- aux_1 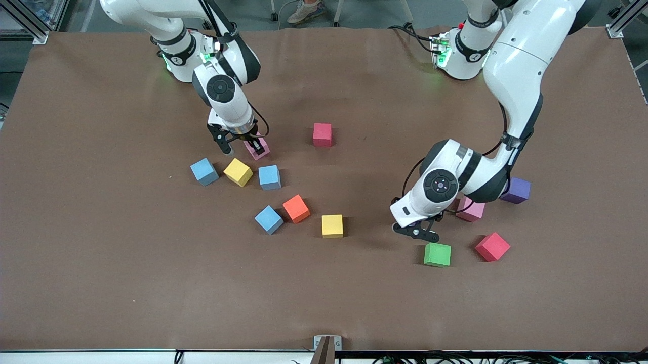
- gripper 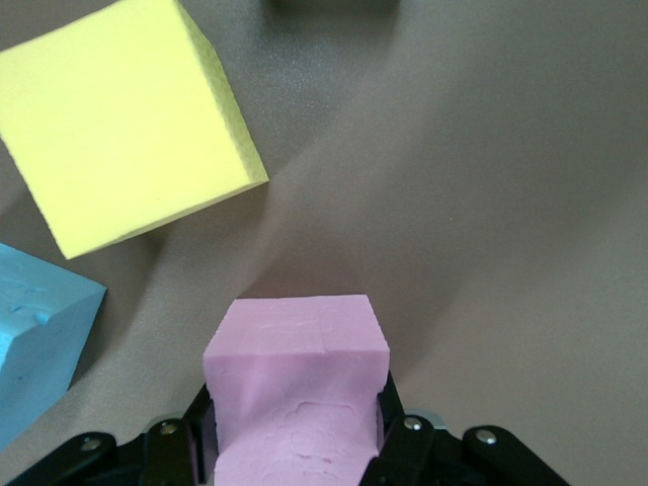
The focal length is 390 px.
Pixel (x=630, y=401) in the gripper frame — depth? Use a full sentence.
Measured from the camera, pixel (x=630, y=401) in the gripper frame is 20.2 centimetres away.

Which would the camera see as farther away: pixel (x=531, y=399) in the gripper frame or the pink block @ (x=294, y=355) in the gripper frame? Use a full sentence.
Between pixel (x=531, y=399) in the gripper frame and the pink block @ (x=294, y=355) in the gripper frame, the more distant from the lens is pixel (x=531, y=399) in the gripper frame.

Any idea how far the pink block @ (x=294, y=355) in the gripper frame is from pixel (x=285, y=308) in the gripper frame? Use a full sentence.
In the real scene, the pink block @ (x=294, y=355) in the gripper frame and pixel (x=285, y=308) in the gripper frame are separated by 3.9 centimetres, point to point.

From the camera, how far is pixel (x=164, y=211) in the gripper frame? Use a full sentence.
The distance between the lens and pixel (x=164, y=211) in the gripper frame is 11.7 centimetres.

